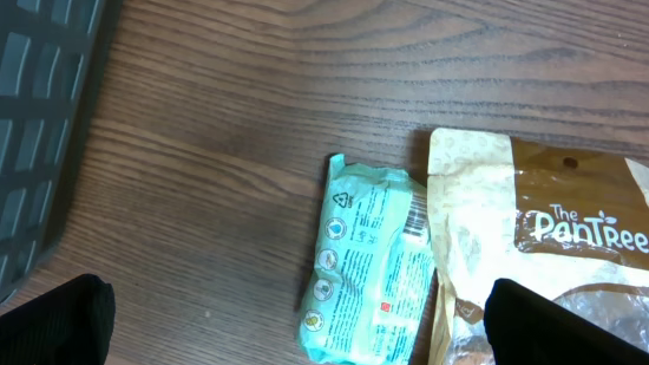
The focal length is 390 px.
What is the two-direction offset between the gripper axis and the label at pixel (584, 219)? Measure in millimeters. To line the gripper up with the label at pixel (584, 219) in its own frame, it should move 151 millimeters to the right and 41 millimeters down.
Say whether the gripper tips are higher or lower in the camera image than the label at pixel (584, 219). The gripper tips are lower in the camera image.
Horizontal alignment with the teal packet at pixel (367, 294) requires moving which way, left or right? Confirmed: right.
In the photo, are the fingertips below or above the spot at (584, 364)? The fingertips appear above the spot at (584, 364) in the photo.
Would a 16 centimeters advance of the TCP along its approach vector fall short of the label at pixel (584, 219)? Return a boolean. false
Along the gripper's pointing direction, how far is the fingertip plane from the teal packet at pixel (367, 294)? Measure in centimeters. Still 9.8 centimeters.
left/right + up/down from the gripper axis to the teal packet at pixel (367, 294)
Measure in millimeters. Move the gripper 44 millimeters to the right and 98 millimeters down.
